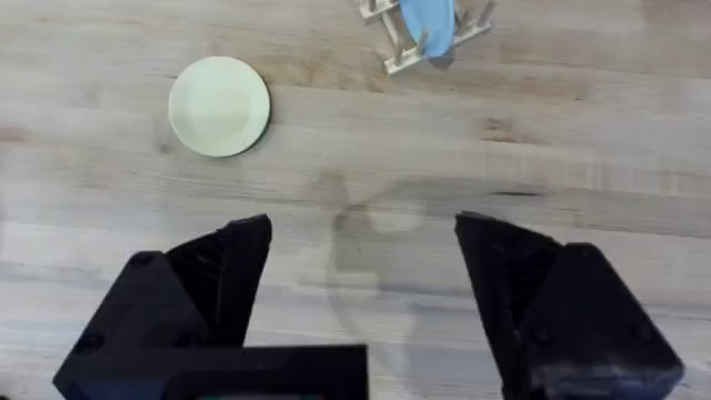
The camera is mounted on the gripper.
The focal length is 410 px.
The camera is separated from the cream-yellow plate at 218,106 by 46.4 centimetres.
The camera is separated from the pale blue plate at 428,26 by 41.6 centimetres.
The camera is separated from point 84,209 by 46.4 centimetres.
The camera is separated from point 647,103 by 46.4 centimetres.
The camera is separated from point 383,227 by 46.1 centimetres.
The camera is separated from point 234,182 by 46.4 centimetres.
